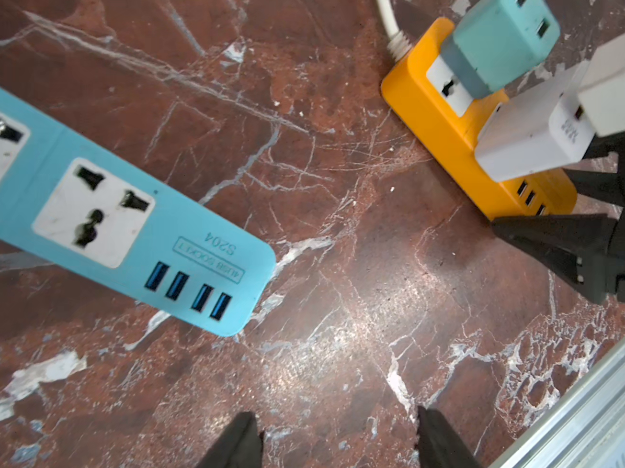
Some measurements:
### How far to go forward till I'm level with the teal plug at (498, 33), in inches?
5.1in

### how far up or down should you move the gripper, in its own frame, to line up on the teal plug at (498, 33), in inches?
up: 4.1in

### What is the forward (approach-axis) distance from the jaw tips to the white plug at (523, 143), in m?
0.115m

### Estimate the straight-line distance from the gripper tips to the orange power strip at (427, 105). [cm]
17.4cm

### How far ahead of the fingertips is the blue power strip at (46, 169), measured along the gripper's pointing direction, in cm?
6.6cm

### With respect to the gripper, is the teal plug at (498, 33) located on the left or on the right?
right

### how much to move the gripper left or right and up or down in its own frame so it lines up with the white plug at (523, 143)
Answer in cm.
right: 9.9cm, up: 5.6cm

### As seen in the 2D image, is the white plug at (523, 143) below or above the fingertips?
above

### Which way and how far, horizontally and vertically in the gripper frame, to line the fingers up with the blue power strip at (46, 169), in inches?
left: 4.6in, up: 2.2in

